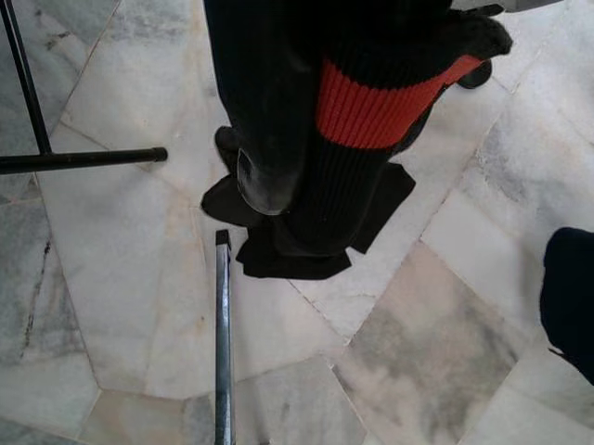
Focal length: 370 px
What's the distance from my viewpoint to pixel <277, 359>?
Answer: It's about 26.2 inches away.
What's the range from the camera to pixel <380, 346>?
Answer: It's roughly 26.6 inches from the lens.
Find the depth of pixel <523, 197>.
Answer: Its depth is about 25.8 inches.
